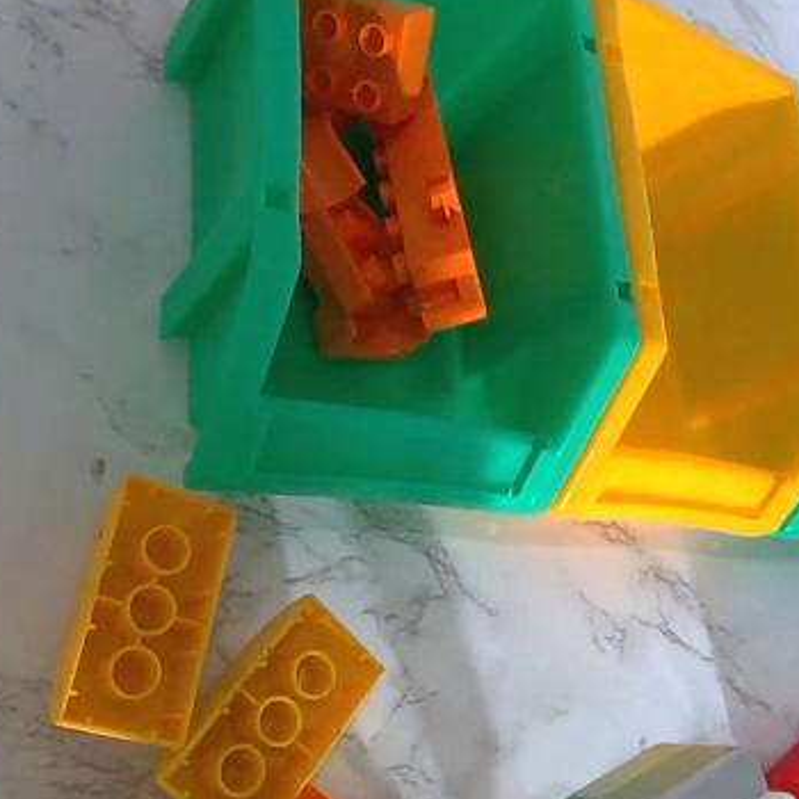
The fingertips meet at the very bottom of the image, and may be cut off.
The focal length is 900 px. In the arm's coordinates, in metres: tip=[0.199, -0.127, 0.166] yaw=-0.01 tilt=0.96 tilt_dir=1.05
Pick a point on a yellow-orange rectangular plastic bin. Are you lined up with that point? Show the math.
Yellow-orange rectangular plastic bin: pixel (740, 396)
Going straight down, the gripper lands at: (46, 748)
Error right in the picture ~ 0.247 m
Error up in the picture ~ 0.140 m
Picture right, in the arm's axes = (cos(yaw), sin(yaw)) = (cos(-0.01), sin(-0.01)) = (1.000, -0.010)
Picture up, in the arm's axes = (-sin(yaw), cos(yaw)) = (0.010, 1.000)
Move = error right * picture right + error up * picture up = 0.247 * (1.000, -0.010) + 0.140 * (0.010, 1.000) = (0.248, 0.138) m
Target = tip + move = (0.199, -0.127) + (0.248, 0.138) = (0.447, 0.011) m
Distance to move = sqrt(0.248**2 + 0.138**2) = 0.284 m
Lined up (within 0.02 m)? 0.284 >= 0.02, so no
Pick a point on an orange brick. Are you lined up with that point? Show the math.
Orange brick: pixel (366, 42)
Going straight down, the gripper lands at: (46, 748)
Error right in the picture ~ 0.054 m
Error up in the picture ~ 0.202 m
Picture right, in the arm's axes = (cos(yaw), sin(yaw)) = (cos(-0.01), sin(-0.01)) = (1.000, -0.010)
Picture up, in the arm's axes = (-sin(yaw), cos(yaw)) = (0.010, 1.000)
Move = error right * picture right + error up * picture up = 0.054 * (1.000, -0.010) + 0.202 * (0.010, 1.000) = (0.056, 0.201) m
Target = tip + move = (0.199, -0.127) + (0.056, 0.201) = (0.255, 0.074) m
Distance to move = sqrt(0.056**2 + 0.201**2) = 0.209 m
Lined up (within 0.02 m)? 0.209 >= 0.02, so no
